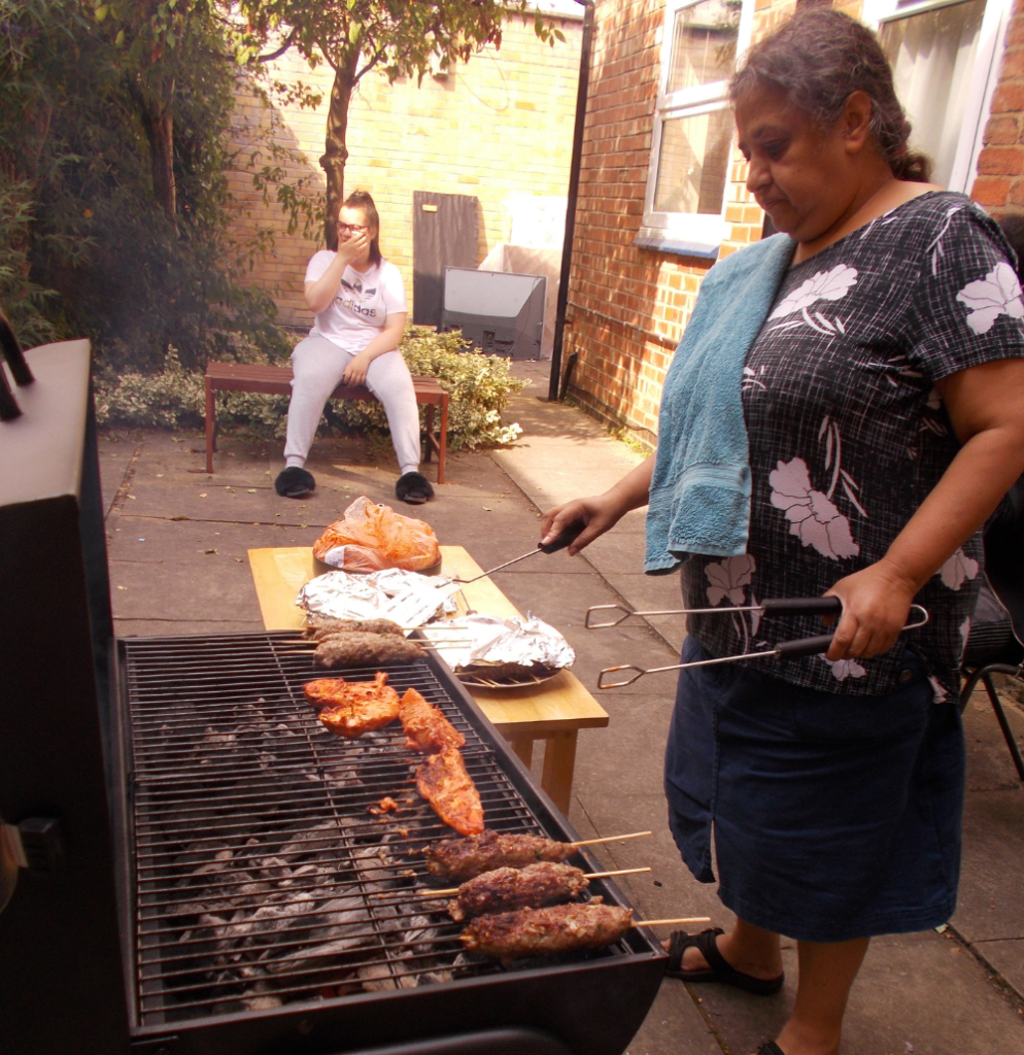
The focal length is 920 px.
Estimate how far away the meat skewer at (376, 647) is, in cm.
233.4
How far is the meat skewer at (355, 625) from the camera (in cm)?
249.8
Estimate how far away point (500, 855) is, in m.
1.607
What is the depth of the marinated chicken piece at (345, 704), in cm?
211.1
